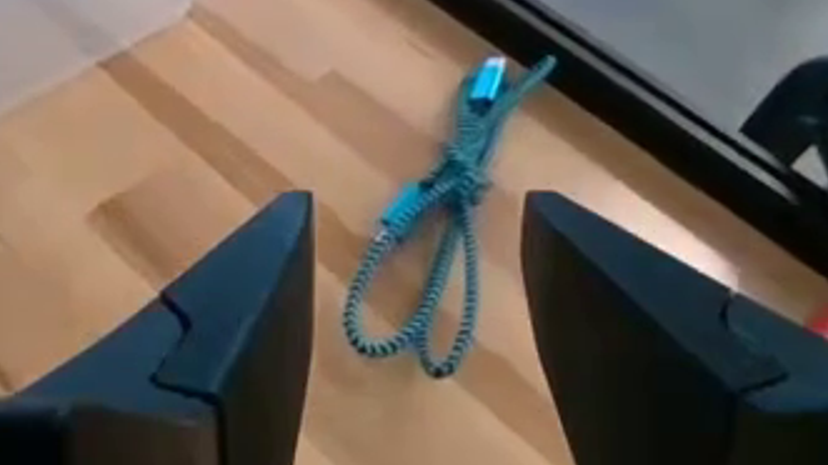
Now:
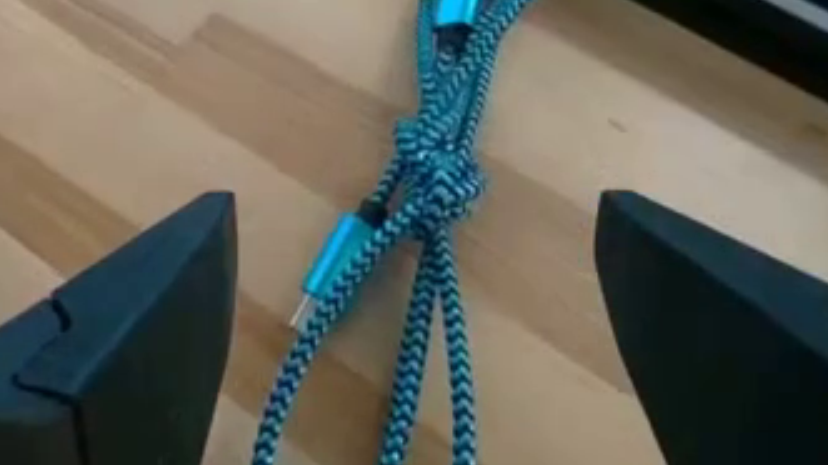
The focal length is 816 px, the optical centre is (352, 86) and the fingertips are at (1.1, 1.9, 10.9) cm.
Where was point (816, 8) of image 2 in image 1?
[715, 140]
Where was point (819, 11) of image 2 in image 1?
[716, 141]
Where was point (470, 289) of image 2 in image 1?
[479, 240]
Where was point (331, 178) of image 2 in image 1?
[396, 172]
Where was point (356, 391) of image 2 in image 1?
[404, 283]
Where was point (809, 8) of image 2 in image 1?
[710, 138]
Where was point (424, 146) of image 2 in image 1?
[461, 154]
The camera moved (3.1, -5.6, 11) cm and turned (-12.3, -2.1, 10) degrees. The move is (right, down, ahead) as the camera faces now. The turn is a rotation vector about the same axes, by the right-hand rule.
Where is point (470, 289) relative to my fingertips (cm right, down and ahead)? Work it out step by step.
In image 1: (479, 240)
Lens distortion: small
With the camera's turn undone = (479, 240) rotated by (12.3, 2.1, -10) degrees = (517, 38)
Parallax in y = 38 - 289 = -251 px
Pixels from centre = 38 - 86 = -48 px
Depth = (focal length * move down - pixels from centre * move ahead) / parallax = (816 * (-5.6) - (-48) * 11) / (-251) = (-4569.6 - (-528)) / (-251) = -4041.6 / (-251) = 16.1 cm
Right of the camera = (x - centre x) * depth / focal length = (470 - 352) * 16.1 / 816 = 2.3 cm
Down from the camera = (y - centre y) * depth / focal length = (289 - 86) * 16.1 / 816 = 4.0 cm
Offset = (right, down, depth) - fingertips = (2.3, 4.0, 16.1) - (1.1, 1.9, 10.9) = (1.2, 2.1, 5.2) cm
Between the fingers? no
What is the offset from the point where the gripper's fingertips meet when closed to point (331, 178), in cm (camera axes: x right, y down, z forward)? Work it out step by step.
In image 1: (396, 172)
Lens distortion: small
With the camera's turn undone = (396, 172) rotated by (12.3, 2.1, -10) degrees = (425, -15)
Parallax in y = -15 - 178 = -193 px
Pixels from centre = -15 - 86 = -101 px
Depth = (focal length * move down - pixels from centre * move ahead) / parallax = (816 * (-5.6) - (-101) * 11) / (-193) = (-4569.6 - (-1111)) / (-193) = -3458.6 / (-193) = 17.9 cm
Right of the camera = (x - centre x) * depth / focal length = (331 - 352) * 17.9 / 816 = -0.5 cm
Down from the camera = (y - centre y) * depth / focal length = (178 - 86) * 17.9 / 816 = 2.0 cm
Offset = (right, down, depth) - fingertips = (-0.5, 2.0, 17.9) - (1.1, 1.9, 10.9) = (-1.6, 0.1, 7.0) cm
Between the fingers? no
